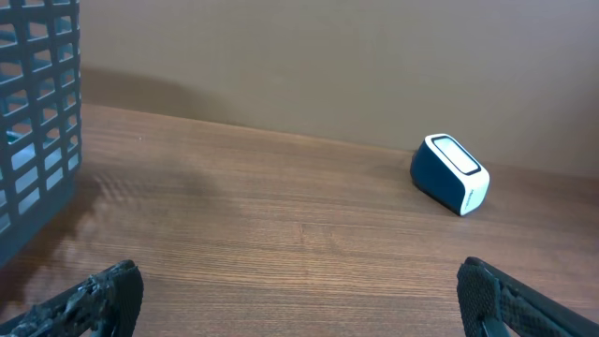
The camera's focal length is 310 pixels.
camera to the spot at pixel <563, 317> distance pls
The distance between the lens and the spot at pixel <563, 317> is 6.3 cm.
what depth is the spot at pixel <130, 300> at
The spot at pixel <130, 300> sits 8.5 cm from the camera.
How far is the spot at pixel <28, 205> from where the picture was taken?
Relative to the camera, the spot at pixel <28, 205> sits at a depth of 26.3 cm.
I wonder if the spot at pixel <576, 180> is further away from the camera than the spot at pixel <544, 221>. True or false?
true
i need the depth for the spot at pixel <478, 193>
The camera is separated from the spot at pixel <478, 193> by 48.1 cm.
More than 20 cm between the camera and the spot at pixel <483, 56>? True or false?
true
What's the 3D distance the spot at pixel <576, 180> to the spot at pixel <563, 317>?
The vector from the spot at pixel <576, 180> to the spot at pixel <563, 317> has a length of 91.6 cm.
